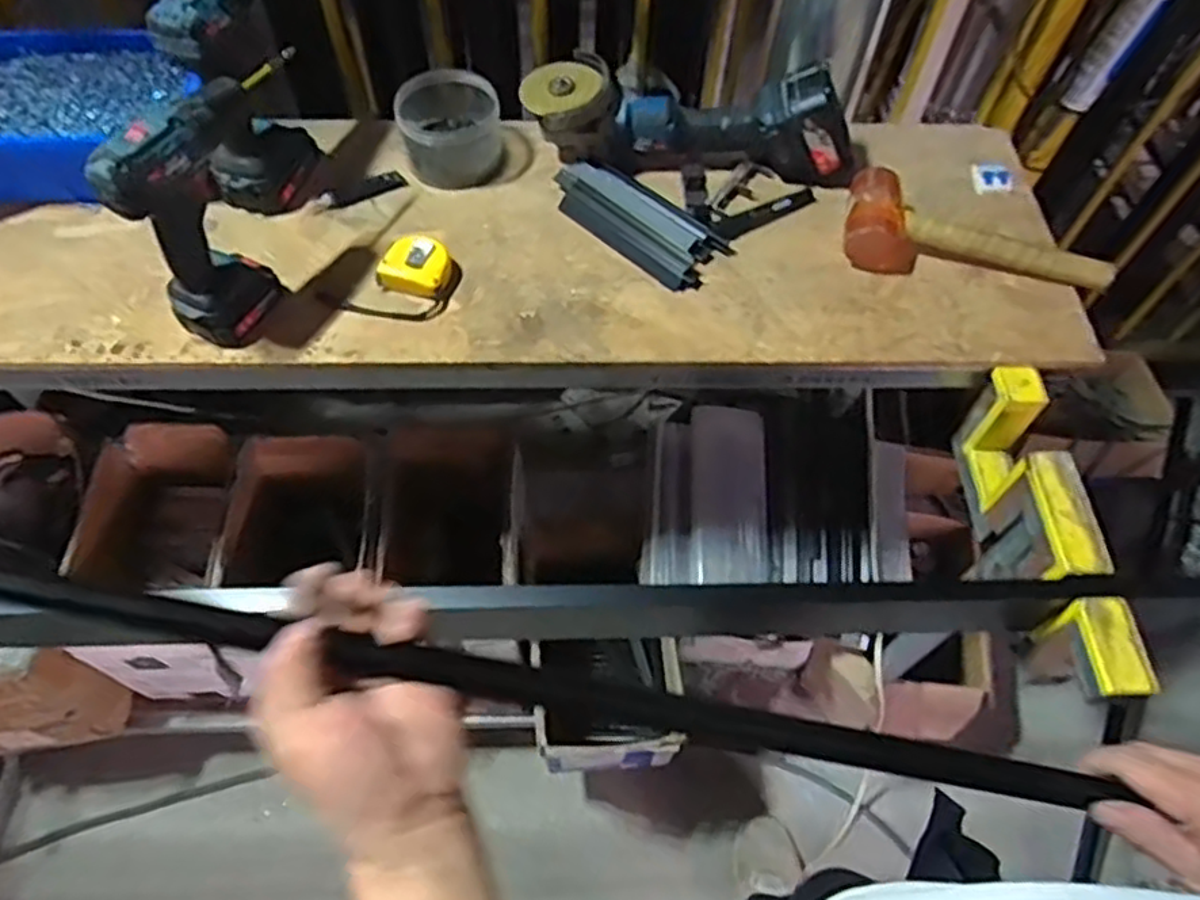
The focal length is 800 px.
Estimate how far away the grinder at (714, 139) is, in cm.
90.7
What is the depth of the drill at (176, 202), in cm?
75.6
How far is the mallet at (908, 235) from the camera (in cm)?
85.1
